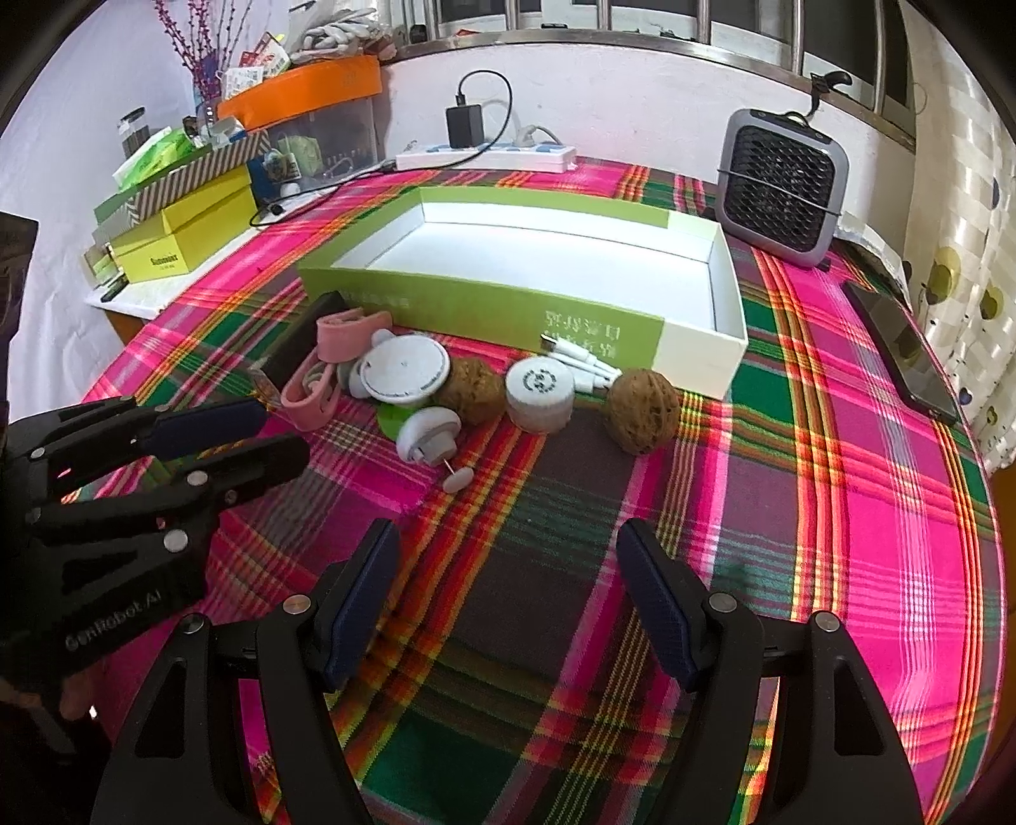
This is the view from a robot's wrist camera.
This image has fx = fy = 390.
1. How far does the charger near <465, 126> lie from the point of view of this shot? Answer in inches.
16.5in.
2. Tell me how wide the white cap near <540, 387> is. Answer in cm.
2.6cm.
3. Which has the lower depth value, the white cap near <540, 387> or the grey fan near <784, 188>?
The white cap.
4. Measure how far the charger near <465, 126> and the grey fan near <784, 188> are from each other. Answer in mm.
411mm.
